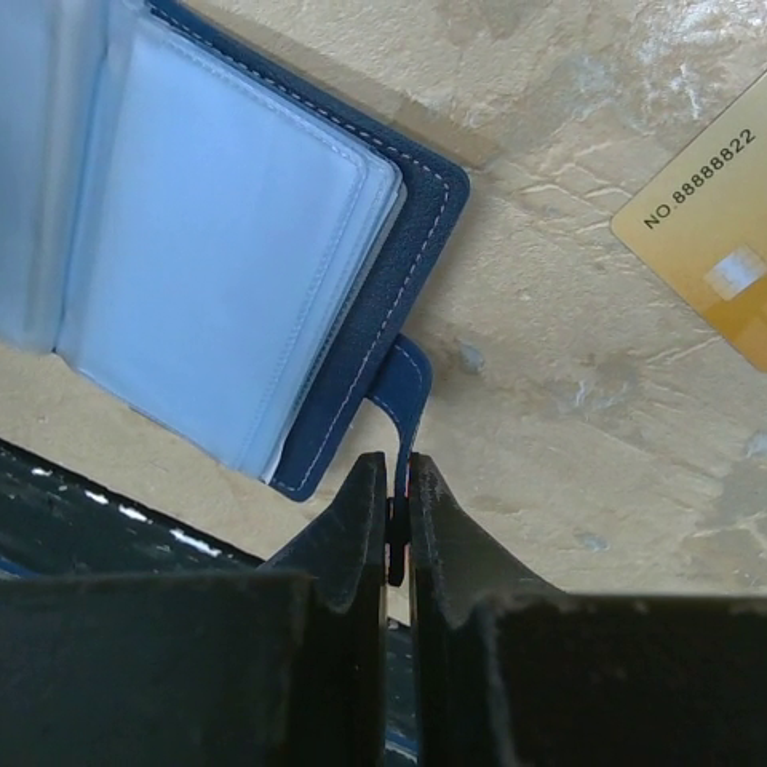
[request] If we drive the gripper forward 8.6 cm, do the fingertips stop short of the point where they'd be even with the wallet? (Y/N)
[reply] N
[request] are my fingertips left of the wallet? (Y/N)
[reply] N
